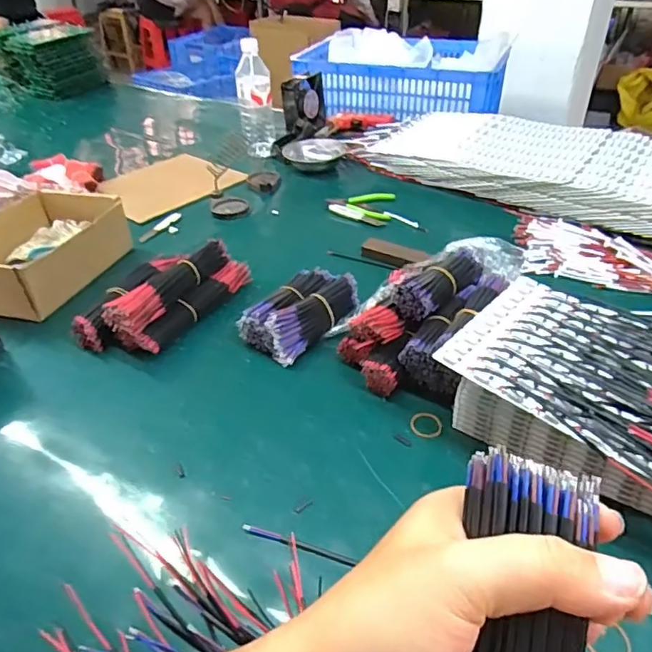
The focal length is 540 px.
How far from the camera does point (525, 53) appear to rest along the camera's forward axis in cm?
198.6

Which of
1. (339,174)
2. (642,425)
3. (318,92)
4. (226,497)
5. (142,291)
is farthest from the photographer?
(318,92)

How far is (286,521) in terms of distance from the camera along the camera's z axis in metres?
0.491

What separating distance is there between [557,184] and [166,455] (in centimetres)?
75.7

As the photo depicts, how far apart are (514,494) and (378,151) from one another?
3.268 feet

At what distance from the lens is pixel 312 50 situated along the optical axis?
1696mm

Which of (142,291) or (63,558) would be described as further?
(142,291)

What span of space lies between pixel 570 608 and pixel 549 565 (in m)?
0.014

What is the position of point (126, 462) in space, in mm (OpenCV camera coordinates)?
(-201, 137, 545)

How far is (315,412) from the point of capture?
1.946ft

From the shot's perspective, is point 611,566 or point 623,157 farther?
point 623,157

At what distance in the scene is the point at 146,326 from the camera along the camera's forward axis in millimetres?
644

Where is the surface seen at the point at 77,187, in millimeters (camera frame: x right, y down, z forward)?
(-480, -268, 1053)

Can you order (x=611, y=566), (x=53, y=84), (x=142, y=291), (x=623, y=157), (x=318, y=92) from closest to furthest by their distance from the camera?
1. (x=611, y=566)
2. (x=142, y=291)
3. (x=623, y=157)
4. (x=318, y=92)
5. (x=53, y=84)

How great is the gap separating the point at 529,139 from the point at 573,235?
1.106ft

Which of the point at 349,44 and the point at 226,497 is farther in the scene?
the point at 349,44

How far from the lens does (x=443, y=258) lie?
66.4 cm

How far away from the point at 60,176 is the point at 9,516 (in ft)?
2.538

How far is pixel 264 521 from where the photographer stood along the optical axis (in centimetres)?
49.0

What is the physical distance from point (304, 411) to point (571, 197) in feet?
2.007

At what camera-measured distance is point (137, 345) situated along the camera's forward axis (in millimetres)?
652

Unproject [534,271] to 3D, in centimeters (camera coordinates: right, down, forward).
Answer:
(31.1, -8.1, 79.9)

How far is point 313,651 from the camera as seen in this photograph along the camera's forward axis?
17.4 cm
